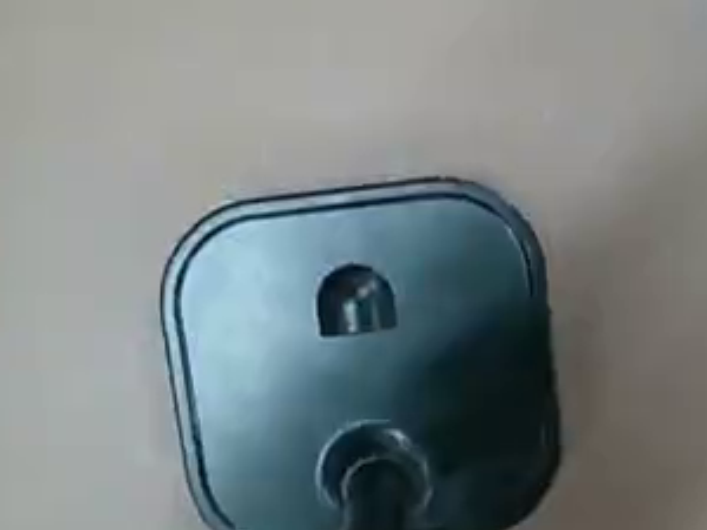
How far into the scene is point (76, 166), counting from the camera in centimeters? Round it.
It's 32cm away.

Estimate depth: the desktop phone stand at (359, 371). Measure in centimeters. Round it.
The desktop phone stand at (359, 371) sits about 30cm away.

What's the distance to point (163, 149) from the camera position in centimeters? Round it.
That's 32cm.

